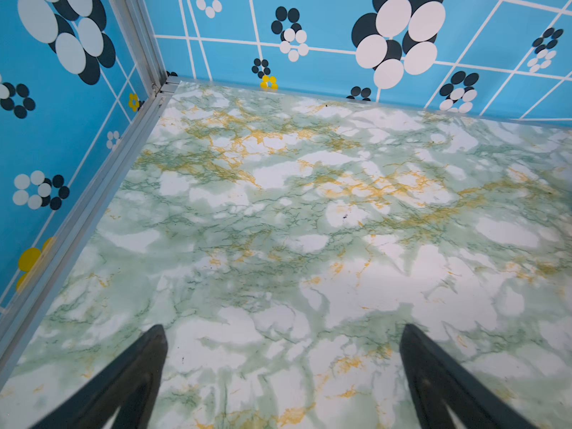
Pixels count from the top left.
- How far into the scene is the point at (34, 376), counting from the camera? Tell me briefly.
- The depth is 22.8 cm.
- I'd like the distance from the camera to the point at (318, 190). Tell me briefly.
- Somewhere near 35.6 cm.
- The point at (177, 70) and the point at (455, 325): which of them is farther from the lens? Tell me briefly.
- It's the point at (177, 70).
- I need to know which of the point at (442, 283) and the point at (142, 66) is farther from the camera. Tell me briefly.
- That would be the point at (142, 66).
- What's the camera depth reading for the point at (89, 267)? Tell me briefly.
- That's 27.6 cm.
